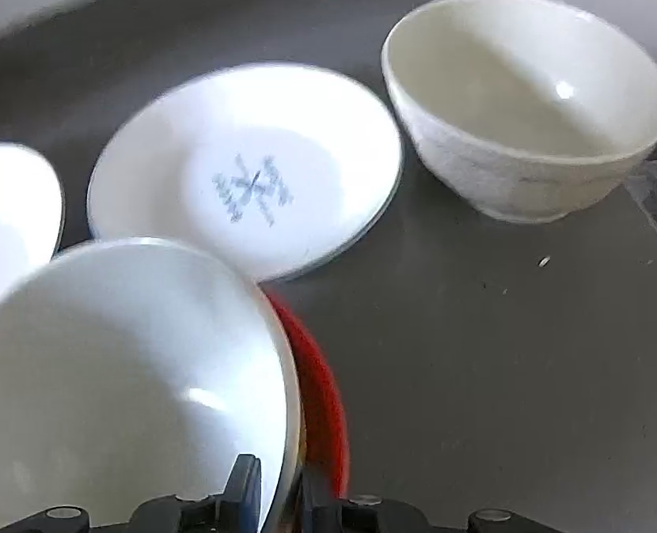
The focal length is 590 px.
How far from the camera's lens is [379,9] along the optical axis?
18.09 inches

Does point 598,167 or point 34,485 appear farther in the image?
point 598,167

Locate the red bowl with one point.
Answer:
(323, 392)

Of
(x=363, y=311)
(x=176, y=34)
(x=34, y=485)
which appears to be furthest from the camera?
(x=176, y=34)

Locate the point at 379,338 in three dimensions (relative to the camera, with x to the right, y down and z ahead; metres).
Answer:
(0.024, 0.034, 0.277)

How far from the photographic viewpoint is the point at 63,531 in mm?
73

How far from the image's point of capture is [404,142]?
0.355 metres

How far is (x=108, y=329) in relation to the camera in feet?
0.648

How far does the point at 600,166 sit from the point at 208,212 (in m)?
0.208

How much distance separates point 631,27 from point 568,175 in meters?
0.567

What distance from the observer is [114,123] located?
401 mm

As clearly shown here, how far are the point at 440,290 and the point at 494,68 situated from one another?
0.152m

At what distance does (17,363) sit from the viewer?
0.609 feet

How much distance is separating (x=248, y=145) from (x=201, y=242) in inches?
3.04

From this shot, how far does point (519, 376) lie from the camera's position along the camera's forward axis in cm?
25.9

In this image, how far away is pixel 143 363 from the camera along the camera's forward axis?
7.93 inches

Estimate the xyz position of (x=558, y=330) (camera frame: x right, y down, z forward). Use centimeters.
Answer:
(11.3, 2.9, 27.0)

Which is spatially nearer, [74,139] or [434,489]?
[434,489]
